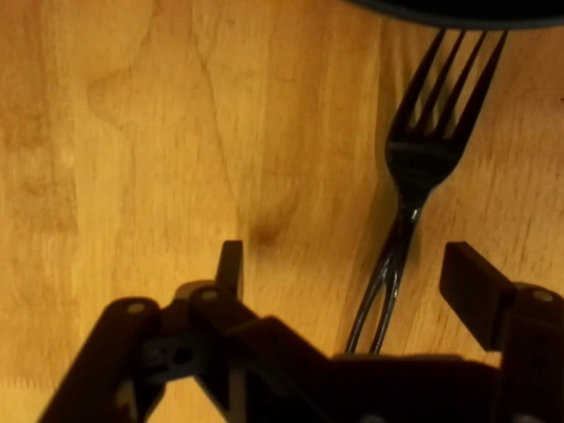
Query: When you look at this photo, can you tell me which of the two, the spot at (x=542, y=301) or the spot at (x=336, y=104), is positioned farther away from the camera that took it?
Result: The spot at (x=336, y=104)
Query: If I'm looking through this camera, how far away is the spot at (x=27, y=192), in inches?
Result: Roughly 6.9 in
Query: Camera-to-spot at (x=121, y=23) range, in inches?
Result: Roughly 6.3 in
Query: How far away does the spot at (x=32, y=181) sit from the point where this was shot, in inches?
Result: Roughly 6.9 in
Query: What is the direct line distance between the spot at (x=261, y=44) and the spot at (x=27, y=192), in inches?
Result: Roughly 4.5 in
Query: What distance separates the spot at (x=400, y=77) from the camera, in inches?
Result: Roughly 6.4 in
